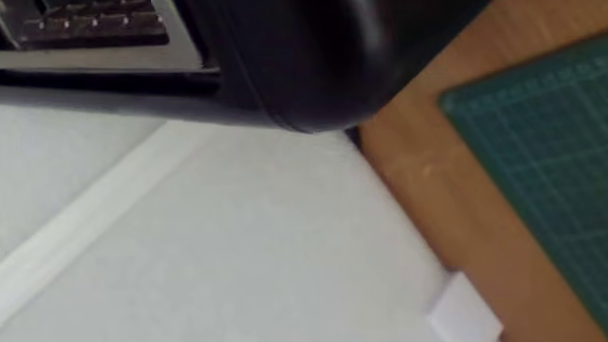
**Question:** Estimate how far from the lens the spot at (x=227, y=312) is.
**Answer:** That's 0.674 metres.

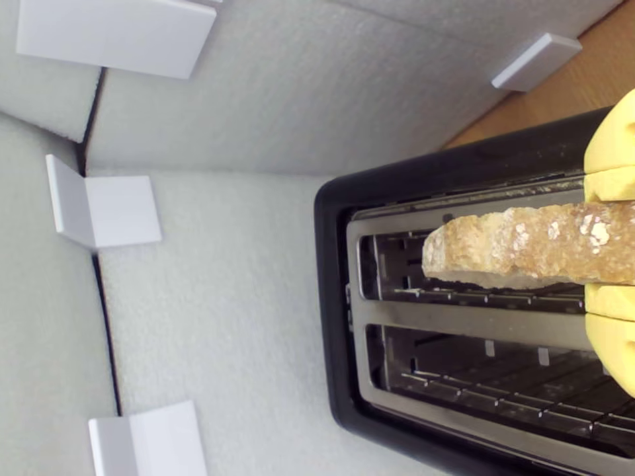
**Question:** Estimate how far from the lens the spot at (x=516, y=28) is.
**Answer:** That's 0.480 metres.

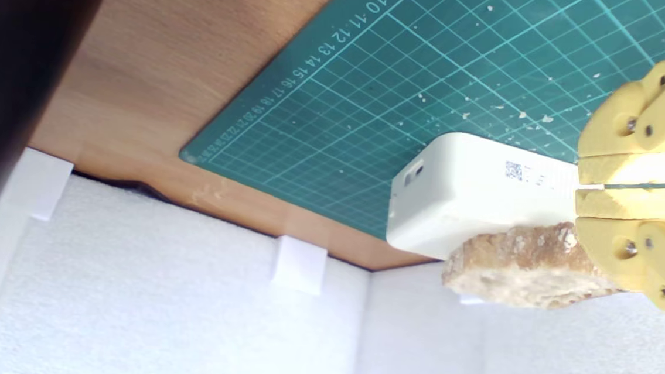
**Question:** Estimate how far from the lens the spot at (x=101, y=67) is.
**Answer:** That's 0.314 metres.

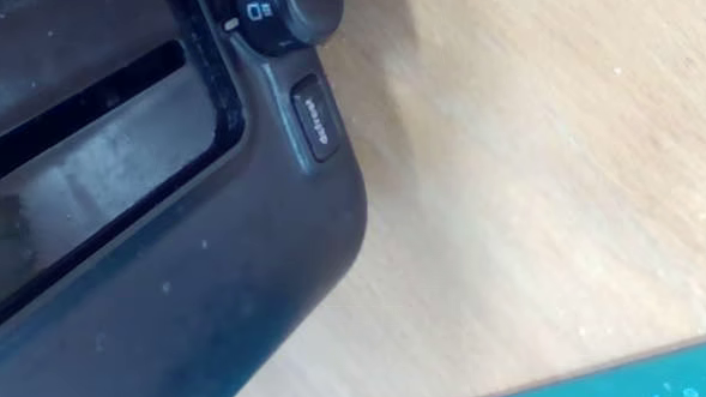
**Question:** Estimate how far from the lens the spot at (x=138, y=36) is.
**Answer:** That's 0.243 metres.

